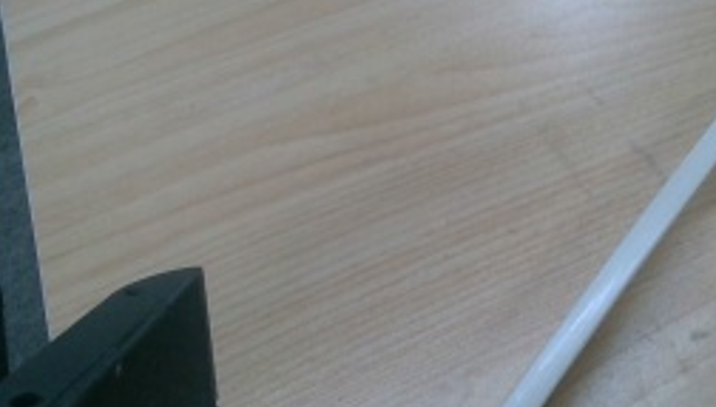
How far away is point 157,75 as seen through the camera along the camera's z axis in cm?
22.6

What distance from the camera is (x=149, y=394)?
2.99 inches

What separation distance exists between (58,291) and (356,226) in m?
0.086

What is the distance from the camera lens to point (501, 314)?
150 millimetres

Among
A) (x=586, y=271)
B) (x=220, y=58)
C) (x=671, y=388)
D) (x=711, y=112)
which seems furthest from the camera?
(x=220, y=58)

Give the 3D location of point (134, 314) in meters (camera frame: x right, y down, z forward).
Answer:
(-0.028, 0.014, 0.079)

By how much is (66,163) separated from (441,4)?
13.6 cm

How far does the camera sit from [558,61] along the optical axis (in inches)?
7.71

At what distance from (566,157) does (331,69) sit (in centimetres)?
8.4

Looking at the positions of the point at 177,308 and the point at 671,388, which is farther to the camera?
the point at 671,388

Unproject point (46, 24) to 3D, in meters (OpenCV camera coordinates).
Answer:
(-0.118, -0.068, 0.255)

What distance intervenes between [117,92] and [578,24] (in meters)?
0.158

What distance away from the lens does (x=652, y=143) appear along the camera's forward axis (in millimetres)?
171

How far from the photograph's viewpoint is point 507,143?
18.1 centimetres

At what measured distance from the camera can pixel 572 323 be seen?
11.2 centimetres

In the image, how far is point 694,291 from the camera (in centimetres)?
14.3

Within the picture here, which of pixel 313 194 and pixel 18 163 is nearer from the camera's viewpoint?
pixel 313 194

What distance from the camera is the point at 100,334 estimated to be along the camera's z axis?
0.075 metres

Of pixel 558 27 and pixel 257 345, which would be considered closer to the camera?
pixel 257 345

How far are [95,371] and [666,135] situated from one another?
0.161 m

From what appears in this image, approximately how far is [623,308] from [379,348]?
61 millimetres

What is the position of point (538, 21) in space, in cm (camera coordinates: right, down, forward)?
(6.1, -6.1, 20.8)

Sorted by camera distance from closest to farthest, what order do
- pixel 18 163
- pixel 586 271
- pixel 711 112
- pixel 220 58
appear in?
pixel 586 271 → pixel 711 112 → pixel 220 58 → pixel 18 163
